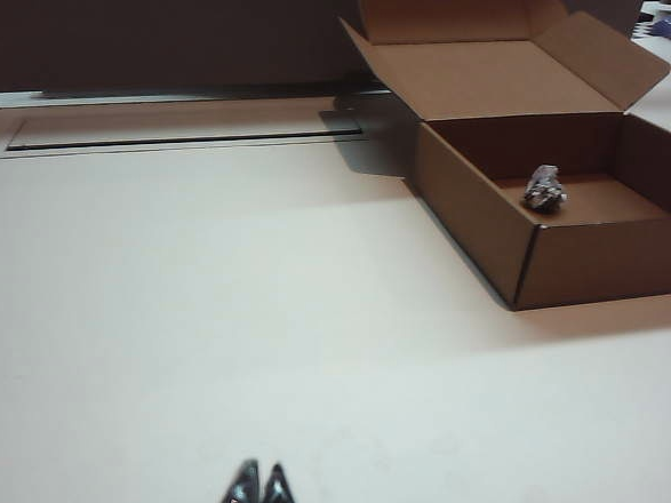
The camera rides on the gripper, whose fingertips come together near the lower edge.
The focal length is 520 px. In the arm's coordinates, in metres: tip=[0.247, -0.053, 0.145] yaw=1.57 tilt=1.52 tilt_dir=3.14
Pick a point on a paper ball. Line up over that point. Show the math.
Paper ball: pixel (543, 189)
Going straight down, the gripper lands: below the picture
Gap right in the picture ≈ 0.199 m
Gap up in the picture ≈ 0.353 m
Picture right, in the arm's axes = (cos(yaw), sin(yaw)) = (cos(1.57), sin(1.57)) = (0.001, 1.000)
Picture up, in the arm's axes = (-sin(yaw), cos(yaw)) = (-1.000, 0.001)
Move = gap right · picture right + gap up · picture up = 0.199 · (0.001, 1.000) + 0.353 · (-1.000, 0.001) = (-0.353, 0.199) m
Target = tip + move = (0.247, -0.053) + (-0.353, 0.199) = (-0.106, 0.146) m
Length of the move = √((-0.353)² + 0.199²) = 0.405 m
Lined up to begin with (within 0.02 m)? 0.405 ≥ 0.02, so no
